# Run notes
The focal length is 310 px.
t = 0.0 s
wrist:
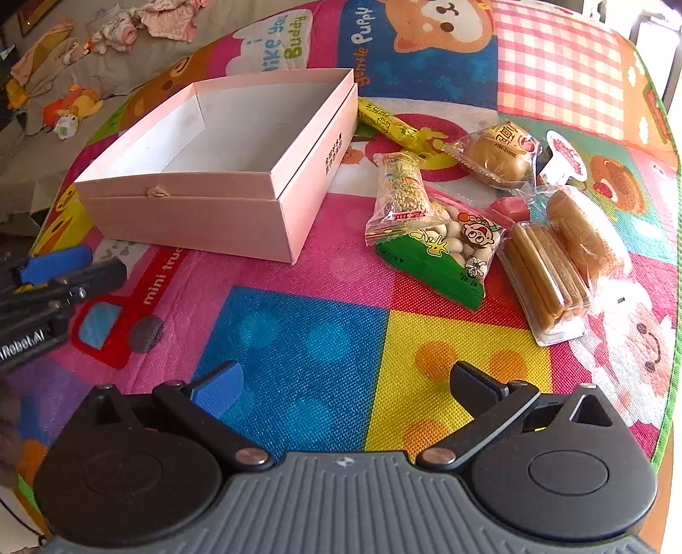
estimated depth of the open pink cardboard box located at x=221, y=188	159 millimeters.
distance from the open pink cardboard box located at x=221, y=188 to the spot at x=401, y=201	100 millimeters.
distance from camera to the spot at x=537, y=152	217 millimeters.
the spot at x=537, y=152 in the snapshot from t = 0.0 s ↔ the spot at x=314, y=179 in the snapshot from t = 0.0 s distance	189 millimeters.
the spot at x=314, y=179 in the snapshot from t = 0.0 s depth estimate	204 millimeters.
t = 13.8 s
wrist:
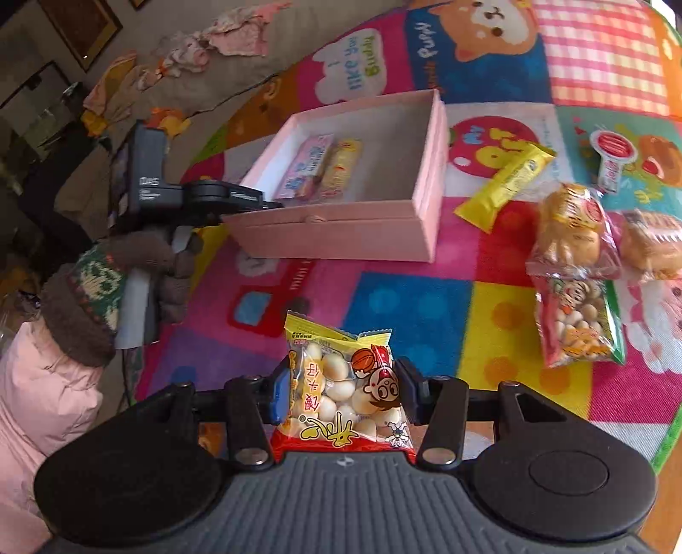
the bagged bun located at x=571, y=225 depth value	186 millimeters.
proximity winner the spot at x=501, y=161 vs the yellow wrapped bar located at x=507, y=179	The yellow wrapped bar located at x=507, y=179.
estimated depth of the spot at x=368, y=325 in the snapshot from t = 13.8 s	249 millimeters.
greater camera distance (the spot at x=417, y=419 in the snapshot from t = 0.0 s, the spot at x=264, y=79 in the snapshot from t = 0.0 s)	The spot at x=264, y=79 in the snapshot from t = 0.0 s.
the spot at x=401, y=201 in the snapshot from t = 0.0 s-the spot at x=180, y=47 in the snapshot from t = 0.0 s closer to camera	The spot at x=401, y=201 in the snapshot from t = 0.0 s.
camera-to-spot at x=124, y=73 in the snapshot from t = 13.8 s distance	1238 millimeters.
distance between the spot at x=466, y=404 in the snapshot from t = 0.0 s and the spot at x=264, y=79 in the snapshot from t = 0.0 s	326 millimeters.
